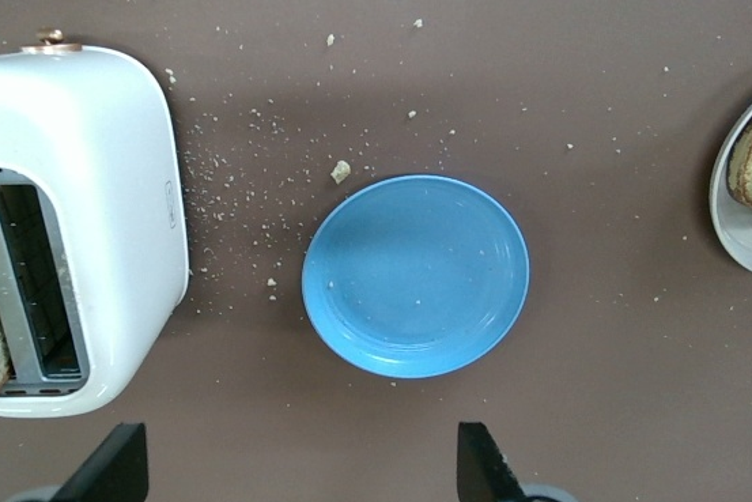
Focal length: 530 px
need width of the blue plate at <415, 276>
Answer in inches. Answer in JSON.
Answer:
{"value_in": 7.8}
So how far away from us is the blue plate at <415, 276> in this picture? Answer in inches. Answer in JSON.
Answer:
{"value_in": 18.7}
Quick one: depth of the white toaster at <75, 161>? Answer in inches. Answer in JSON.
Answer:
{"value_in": 11.1}
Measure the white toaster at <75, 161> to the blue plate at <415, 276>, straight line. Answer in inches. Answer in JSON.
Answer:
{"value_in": 11.7}
